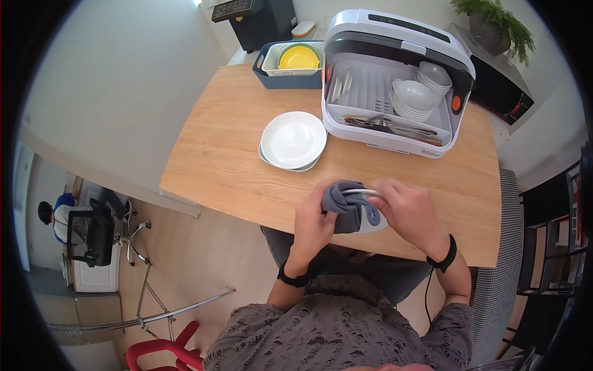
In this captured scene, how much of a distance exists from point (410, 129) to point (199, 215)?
1.509 m

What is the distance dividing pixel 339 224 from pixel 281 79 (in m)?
0.475

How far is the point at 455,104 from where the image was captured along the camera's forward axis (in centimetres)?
35.2

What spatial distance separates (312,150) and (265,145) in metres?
0.129

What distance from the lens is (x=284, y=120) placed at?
0.508m

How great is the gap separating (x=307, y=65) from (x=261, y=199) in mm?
451

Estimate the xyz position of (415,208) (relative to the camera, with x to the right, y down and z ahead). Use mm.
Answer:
(156, 28, 229)

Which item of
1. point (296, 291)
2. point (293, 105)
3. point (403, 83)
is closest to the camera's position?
point (296, 291)

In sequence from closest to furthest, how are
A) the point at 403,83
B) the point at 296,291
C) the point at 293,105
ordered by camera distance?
1. the point at 296,291
2. the point at 403,83
3. the point at 293,105

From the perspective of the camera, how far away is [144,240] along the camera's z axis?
144.1cm

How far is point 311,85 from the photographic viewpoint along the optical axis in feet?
1.746

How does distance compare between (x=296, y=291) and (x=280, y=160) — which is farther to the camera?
(x=280, y=160)

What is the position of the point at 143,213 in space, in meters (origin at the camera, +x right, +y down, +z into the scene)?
(-1.819, 0.282, 1.578)

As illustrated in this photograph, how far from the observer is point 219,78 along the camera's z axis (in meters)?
0.649

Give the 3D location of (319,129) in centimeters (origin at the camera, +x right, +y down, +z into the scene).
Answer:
(4.3, -15.9, 48.9)

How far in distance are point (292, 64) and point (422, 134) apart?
458mm

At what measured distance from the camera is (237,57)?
0.845 metres

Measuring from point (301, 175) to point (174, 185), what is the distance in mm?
453

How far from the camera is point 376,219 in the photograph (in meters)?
0.246

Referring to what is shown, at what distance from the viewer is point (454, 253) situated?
9.34 inches

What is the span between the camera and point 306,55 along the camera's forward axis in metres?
0.507

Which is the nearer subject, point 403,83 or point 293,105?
point 403,83
